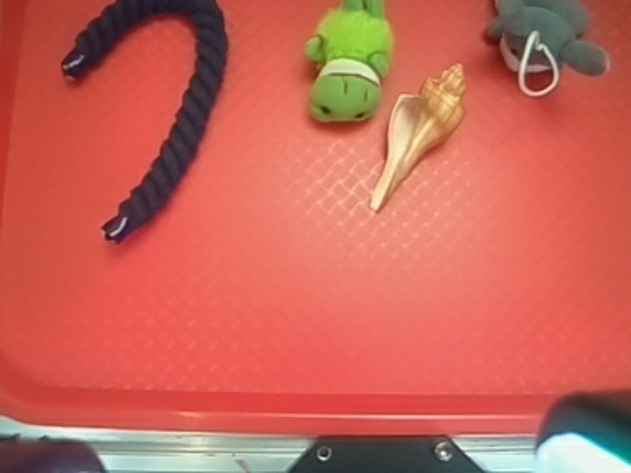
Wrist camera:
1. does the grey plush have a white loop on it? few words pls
Yes, a white loop
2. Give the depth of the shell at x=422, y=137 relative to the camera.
302 mm
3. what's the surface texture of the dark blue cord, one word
Twisted
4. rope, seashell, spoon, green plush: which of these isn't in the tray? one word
Spoon
